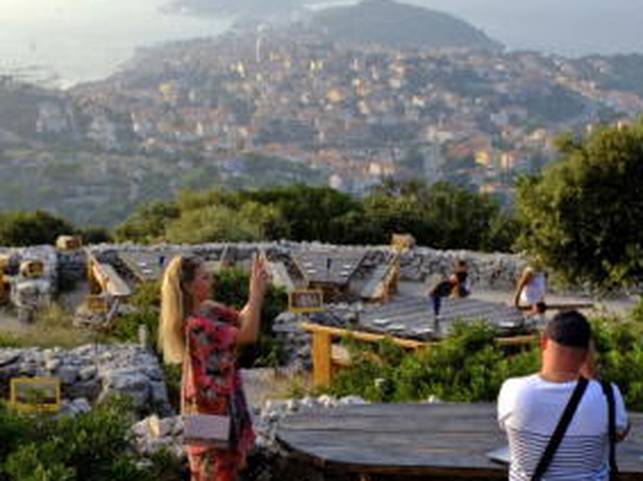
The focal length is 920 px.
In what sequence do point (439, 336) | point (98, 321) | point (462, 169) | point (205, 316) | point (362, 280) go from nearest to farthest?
point (205, 316) < point (439, 336) < point (98, 321) < point (362, 280) < point (462, 169)

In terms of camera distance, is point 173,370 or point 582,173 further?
point 582,173

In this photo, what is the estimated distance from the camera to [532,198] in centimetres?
1368

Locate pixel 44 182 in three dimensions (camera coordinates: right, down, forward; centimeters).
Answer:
(-2145, -446, 7053)

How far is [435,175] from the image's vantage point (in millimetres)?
75697

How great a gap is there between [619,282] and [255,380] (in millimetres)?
6450

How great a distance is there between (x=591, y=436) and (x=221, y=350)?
6.00 ft

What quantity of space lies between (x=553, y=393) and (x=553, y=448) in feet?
0.57

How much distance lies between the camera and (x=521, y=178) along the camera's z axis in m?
14.4

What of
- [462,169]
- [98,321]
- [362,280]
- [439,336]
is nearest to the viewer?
[439,336]

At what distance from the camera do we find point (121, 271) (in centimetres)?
1466

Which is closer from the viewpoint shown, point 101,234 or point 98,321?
point 98,321

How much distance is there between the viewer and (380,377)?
6.84 m

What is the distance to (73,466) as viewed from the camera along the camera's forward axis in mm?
3531

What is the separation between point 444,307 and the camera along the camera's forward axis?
30.5 feet

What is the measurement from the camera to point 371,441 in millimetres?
3913

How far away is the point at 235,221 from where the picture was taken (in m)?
18.3

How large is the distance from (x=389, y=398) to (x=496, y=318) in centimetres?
267

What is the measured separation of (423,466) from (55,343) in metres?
7.39

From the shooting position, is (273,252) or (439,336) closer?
(439,336)

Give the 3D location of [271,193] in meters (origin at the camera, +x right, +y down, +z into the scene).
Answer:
(-1.29, -1.19, 23.54)

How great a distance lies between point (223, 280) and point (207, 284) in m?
7.01

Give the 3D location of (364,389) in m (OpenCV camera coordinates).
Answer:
(0.32, 1.10, 6.76)
